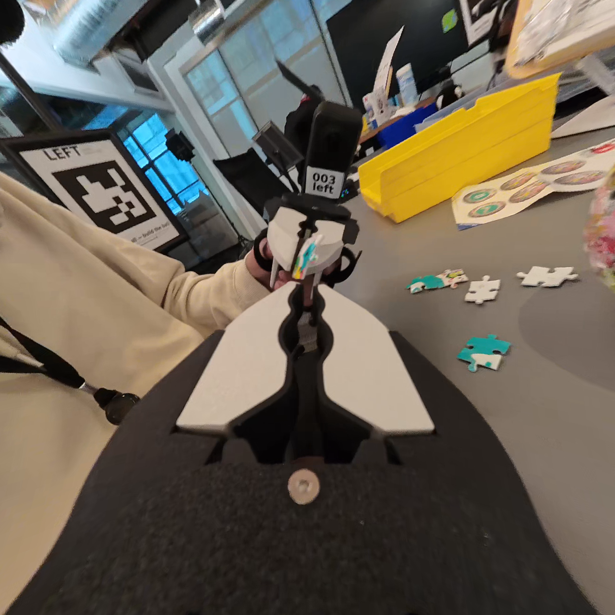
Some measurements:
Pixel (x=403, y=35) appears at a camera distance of 284 cm.
